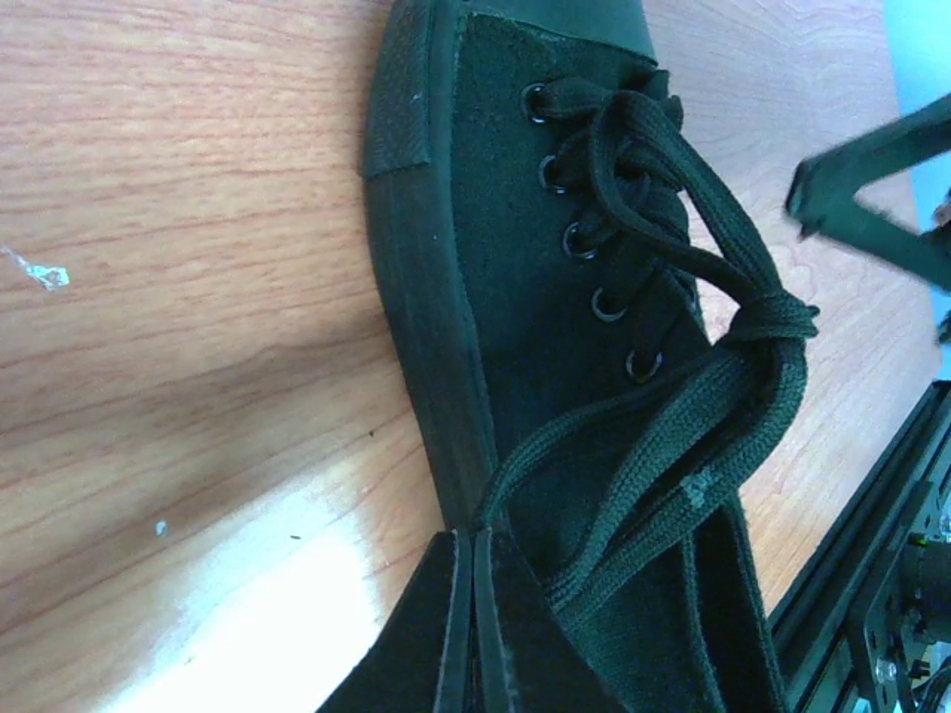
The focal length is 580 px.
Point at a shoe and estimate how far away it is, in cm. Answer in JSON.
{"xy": [505, 268], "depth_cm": 13.2}
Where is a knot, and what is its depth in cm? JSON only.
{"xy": [771, 331], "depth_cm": 10.4}
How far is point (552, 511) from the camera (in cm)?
12.5
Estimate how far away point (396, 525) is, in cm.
14.4
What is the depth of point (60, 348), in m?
0.102
